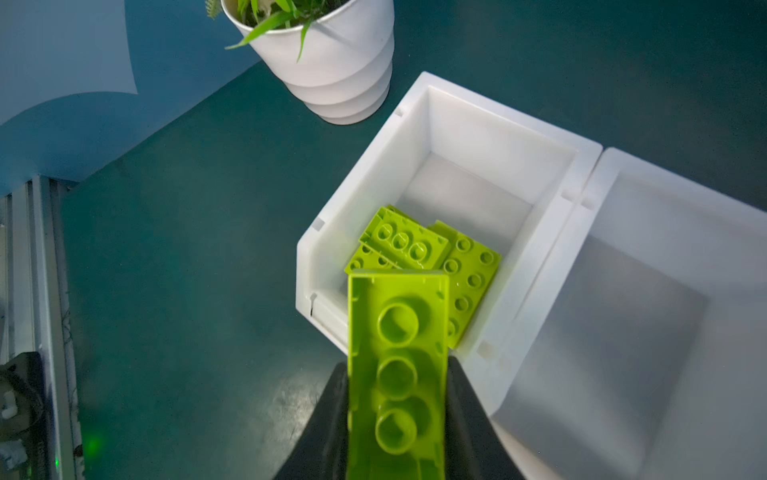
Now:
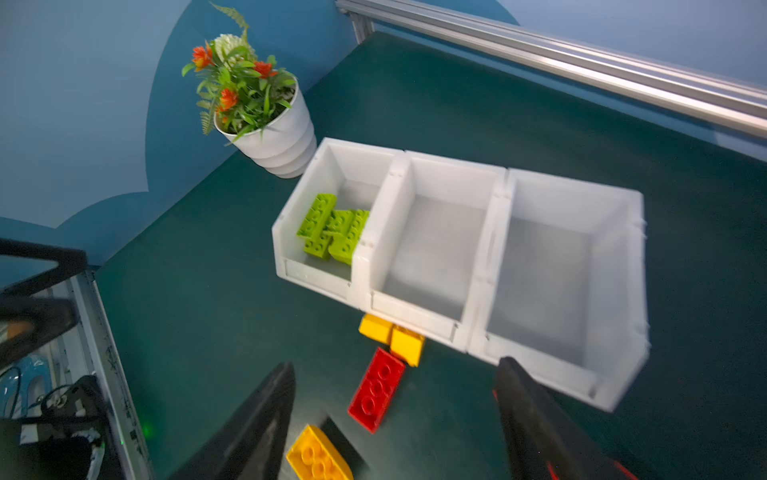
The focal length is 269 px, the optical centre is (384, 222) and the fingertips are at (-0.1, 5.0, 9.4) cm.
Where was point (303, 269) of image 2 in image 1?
[336, 317]
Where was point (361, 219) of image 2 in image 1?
[465, 260]
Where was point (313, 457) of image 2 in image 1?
out of view
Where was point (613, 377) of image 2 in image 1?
out of view
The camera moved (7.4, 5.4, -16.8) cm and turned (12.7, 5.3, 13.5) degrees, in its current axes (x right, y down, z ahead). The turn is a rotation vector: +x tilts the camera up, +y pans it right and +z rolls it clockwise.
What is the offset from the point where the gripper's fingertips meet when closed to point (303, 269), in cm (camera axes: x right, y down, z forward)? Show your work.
Same point in image 1: (336, 317)
Lens distortion: small
With the camera's turn undone = (336, 317) rotated by (-12.7, -5.3, -13.5) degrees = (337, 407)
Disparity in y = 407 - 269 = 138 px
Pixels from centre = 407 - 222 = 185 px
Depth = (focal length * move down - pixels from centre * move ahead) / disparity = (269 * 5.4 - 185 * (-16.8)) / 138 = (1452.6 - (-3108)) / 138 = 4560.6 / 138 = 33.0 cm
Right of the camera ~ -10.0 cm
Down from the camera ~ 5.4 cm
From the fingertips = (right, down, depth) - fingertips = (-10.0, 5.4, 33.0) - (-0.1, 5.0, 9.4) = (-9.9, 0.4, 23.6) cm
Would the fingertips close on that exact spot? no
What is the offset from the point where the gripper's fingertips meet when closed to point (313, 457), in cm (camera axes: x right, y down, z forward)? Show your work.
Same point in image 1: out of view, so can't triangulate
Estimated depth ~ 26.1 cm
Right of the camera ~ -6.9 cm
Down from the camera ~ 21.3 cm
From the fingertips = (right, down, depth) - fingertips = (-6.9, 21.3, 26.1) - (-0.1, 5.0, 9.4) = (-6.8, 16.3, 16.7) cm
Would the fingertips close on that exact spot? no
